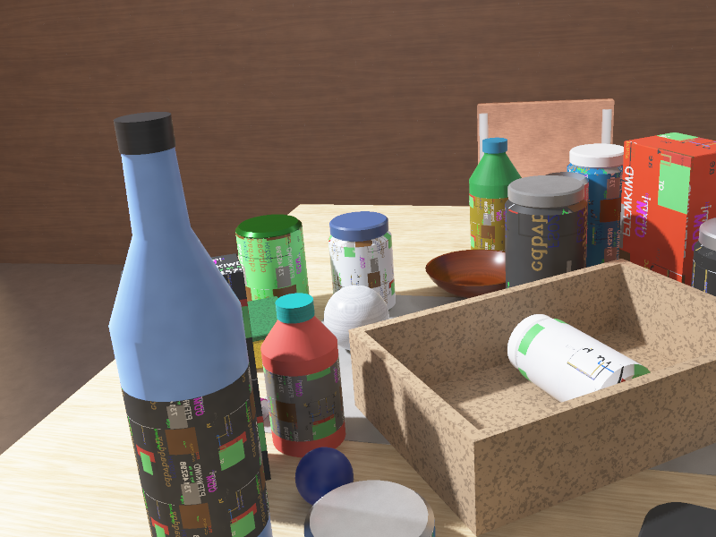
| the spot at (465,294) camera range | 35.0 inches. |
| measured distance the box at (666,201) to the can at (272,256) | 16.0 inches. |
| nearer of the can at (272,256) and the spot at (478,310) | The spot at (478,310). |
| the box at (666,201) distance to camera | 30.9 inches. |
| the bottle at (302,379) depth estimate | 24.1 inches. |
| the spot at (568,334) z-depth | 26.3 inches. |
